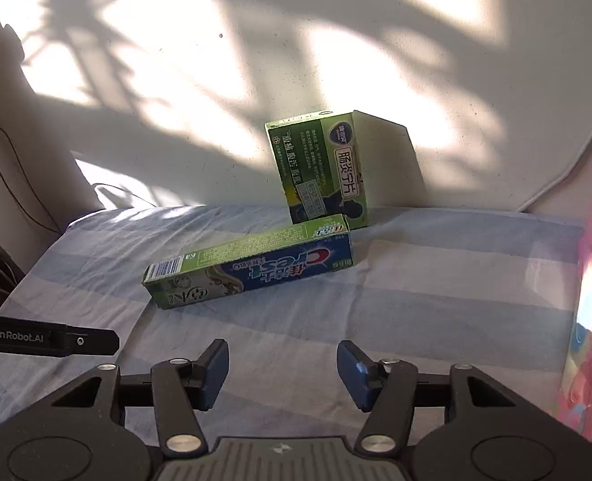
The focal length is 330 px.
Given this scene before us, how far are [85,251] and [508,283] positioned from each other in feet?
1.853

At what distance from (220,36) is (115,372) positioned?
317 millimetres

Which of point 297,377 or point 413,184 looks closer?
point 297,377

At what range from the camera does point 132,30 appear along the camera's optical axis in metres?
0.288

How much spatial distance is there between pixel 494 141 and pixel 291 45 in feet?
0.698

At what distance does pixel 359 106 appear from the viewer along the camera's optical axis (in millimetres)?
299

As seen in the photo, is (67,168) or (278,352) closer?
(278,352)

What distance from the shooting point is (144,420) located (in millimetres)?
218

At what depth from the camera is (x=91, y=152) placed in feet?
1.484

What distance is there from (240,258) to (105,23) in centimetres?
32.9

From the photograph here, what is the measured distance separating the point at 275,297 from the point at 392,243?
0.124 meters

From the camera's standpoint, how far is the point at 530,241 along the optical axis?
0.894 ft

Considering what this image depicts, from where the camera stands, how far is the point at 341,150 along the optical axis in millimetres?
298

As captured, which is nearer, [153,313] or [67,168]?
[153,313]

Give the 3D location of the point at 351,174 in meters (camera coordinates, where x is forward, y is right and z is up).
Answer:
(0.311, 0.053, 0.064)

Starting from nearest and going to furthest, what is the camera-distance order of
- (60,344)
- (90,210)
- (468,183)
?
1. (60,344)
2. (468,183)
3. (90,210)

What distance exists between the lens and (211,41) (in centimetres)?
28.6

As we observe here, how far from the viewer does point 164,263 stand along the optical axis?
0.311 metres

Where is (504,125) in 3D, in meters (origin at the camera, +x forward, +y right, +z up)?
(0.256, 0.197, 0.113)

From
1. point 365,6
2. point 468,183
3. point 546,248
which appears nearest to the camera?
point 365,6

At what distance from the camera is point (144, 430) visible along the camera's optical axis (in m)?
0.213

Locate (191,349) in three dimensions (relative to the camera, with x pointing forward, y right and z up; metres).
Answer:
(0.269, -0.092, -0.095)

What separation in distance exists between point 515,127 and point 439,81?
0.283ft
